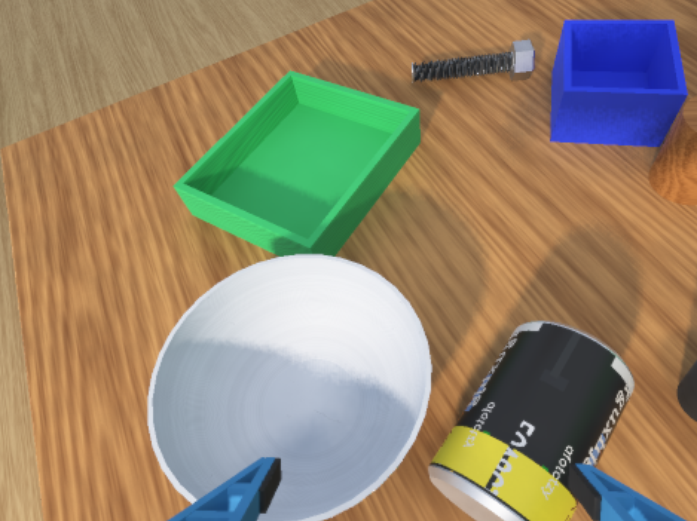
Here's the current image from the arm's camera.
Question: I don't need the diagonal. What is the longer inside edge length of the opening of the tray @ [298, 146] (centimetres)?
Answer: 16cm

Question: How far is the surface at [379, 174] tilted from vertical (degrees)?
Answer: 1°

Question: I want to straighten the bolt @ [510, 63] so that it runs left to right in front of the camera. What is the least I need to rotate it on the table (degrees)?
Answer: 0°

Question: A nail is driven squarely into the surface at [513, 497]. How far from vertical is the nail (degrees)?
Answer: 11°

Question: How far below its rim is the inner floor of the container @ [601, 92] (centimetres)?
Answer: 5cm

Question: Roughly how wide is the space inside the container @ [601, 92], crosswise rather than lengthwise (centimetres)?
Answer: 8cm

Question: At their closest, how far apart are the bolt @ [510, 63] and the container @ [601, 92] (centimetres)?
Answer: 2cm

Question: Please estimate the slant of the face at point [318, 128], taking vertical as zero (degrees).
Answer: 90°

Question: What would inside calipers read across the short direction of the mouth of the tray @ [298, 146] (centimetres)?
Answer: 13cm

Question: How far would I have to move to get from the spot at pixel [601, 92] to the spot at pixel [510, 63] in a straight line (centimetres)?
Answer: 12cm

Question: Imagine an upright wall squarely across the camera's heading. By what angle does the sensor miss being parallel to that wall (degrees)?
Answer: 54°

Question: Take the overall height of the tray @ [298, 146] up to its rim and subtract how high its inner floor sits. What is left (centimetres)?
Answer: 3cm

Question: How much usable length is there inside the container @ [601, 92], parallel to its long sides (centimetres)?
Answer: 9cm

